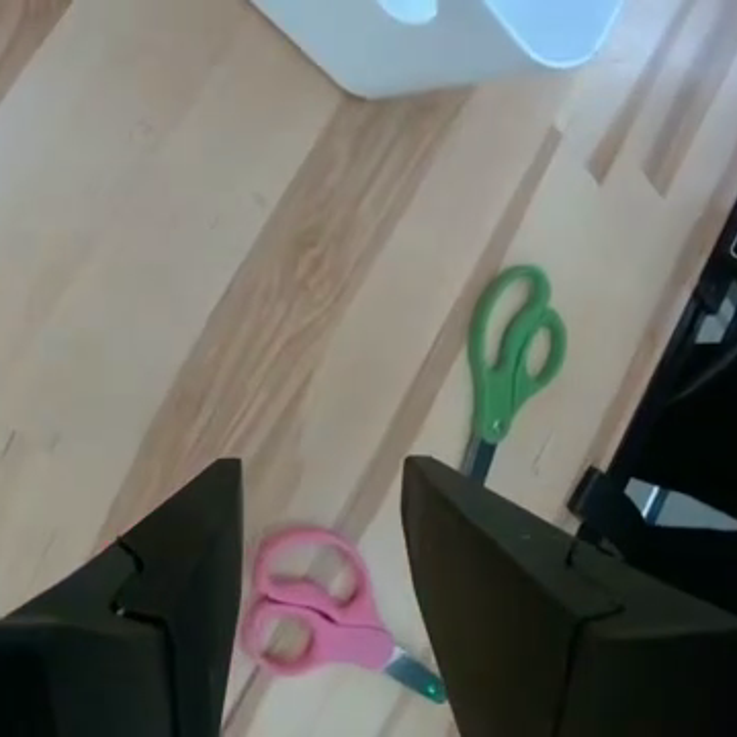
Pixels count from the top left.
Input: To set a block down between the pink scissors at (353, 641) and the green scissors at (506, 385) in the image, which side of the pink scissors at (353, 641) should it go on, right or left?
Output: right
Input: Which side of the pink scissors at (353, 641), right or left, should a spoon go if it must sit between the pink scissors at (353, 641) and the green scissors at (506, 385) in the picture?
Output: right
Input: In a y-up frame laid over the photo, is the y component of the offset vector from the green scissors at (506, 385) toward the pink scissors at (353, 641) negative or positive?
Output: negative
